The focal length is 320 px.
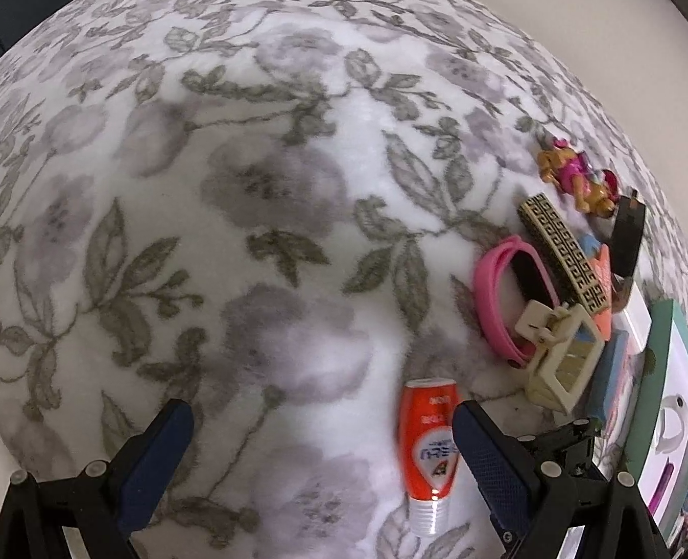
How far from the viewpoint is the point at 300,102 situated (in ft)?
0.53

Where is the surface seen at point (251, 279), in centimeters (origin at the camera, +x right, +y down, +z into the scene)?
(-3.9, 0.0, 12.9)

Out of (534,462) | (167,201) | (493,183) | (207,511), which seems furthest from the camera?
(493,183)

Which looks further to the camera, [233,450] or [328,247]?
[328,247]

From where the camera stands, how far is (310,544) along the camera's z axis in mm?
102

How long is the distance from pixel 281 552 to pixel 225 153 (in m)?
0.19

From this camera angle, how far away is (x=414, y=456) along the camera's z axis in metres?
0.11

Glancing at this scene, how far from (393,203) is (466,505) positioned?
0.16m

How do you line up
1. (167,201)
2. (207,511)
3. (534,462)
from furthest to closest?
1. (167,201)
2. (207,511)
3. (534,462)

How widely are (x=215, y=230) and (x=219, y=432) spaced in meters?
0.09

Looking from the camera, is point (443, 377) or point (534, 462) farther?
point (443, 377)

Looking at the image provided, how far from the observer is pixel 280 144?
0.490ft

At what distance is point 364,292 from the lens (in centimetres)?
13.7

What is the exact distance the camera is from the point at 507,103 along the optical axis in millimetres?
204

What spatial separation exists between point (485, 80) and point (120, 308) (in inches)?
11.75

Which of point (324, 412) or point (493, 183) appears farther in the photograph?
point (493, 183)

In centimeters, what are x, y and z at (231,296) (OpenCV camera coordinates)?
(-4.7, 0.6, 12.5)

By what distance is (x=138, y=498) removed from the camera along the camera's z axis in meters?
0.05

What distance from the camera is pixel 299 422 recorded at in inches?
4.61

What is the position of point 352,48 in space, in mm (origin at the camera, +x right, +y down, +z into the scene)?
(10, -170, 185)

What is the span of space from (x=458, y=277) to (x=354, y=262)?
0.176ft

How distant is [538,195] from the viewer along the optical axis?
0.530 feet
